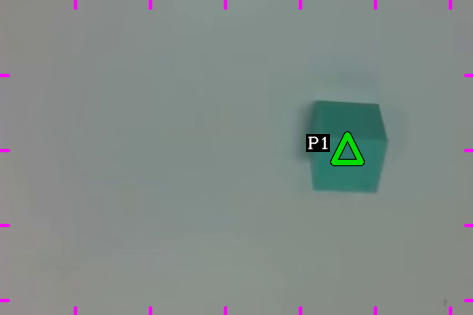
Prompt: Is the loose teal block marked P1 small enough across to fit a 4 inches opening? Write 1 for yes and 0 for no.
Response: 1

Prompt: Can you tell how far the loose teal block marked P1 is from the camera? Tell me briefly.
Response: It's 14.1 inches away.

